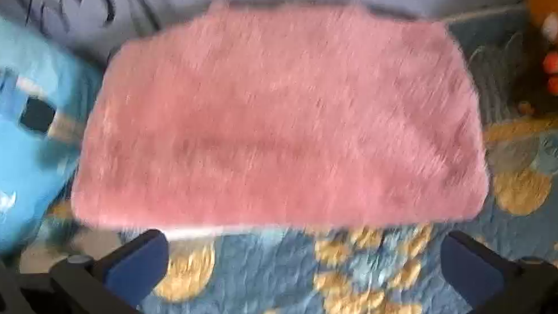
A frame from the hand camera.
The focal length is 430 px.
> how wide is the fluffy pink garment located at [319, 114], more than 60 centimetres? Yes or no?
no
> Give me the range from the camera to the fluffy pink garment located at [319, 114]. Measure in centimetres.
50.8 centimetres.
